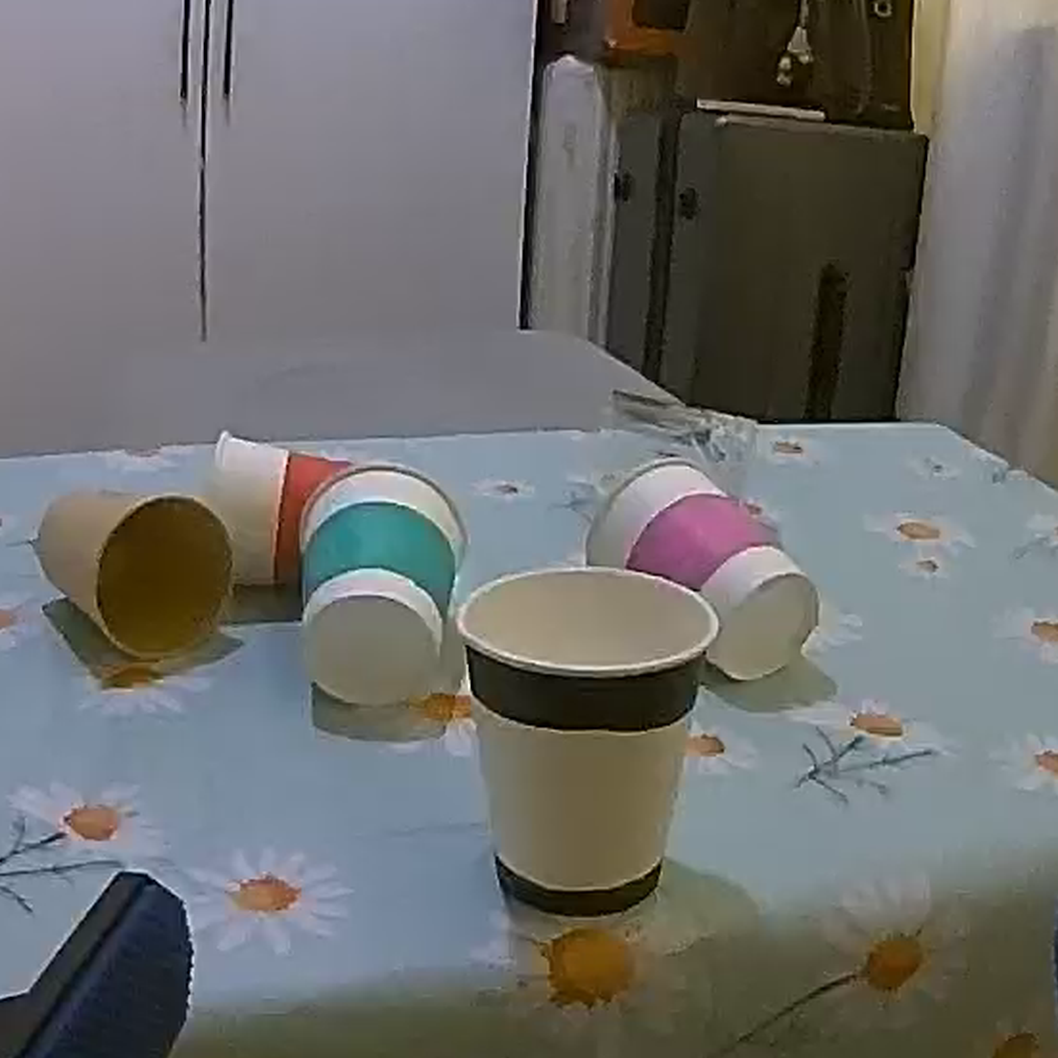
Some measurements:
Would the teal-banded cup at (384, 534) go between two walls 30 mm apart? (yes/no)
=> no
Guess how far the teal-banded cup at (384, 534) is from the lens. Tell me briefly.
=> Relative to the camera, the teal-banded cup at (384, 534) sits at a depth of 467 mm.
